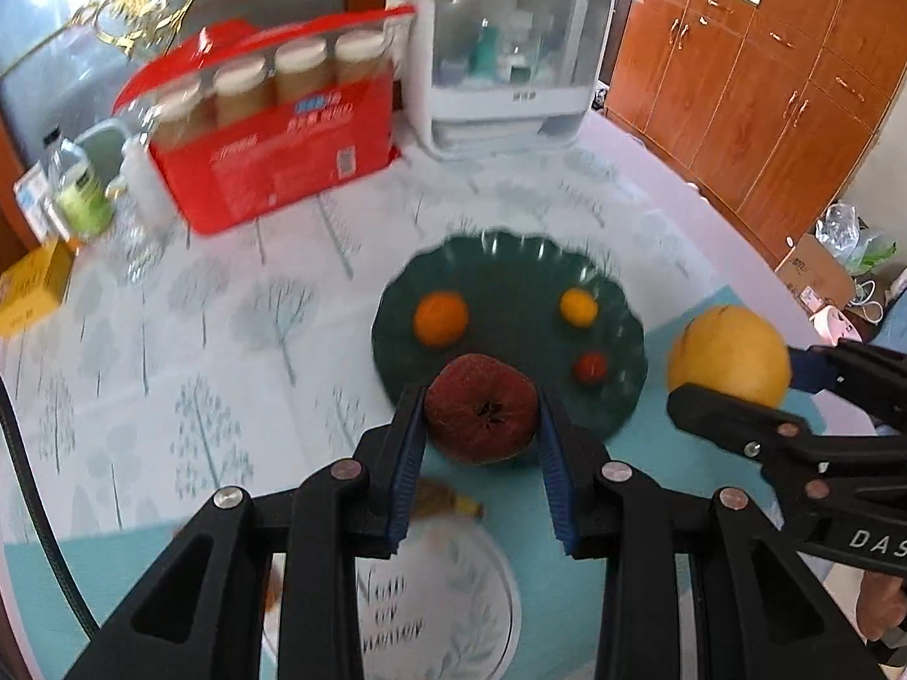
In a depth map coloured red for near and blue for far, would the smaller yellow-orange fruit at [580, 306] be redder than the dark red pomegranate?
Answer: no
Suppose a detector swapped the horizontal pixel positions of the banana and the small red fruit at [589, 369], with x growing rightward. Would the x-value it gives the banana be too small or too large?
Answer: too large
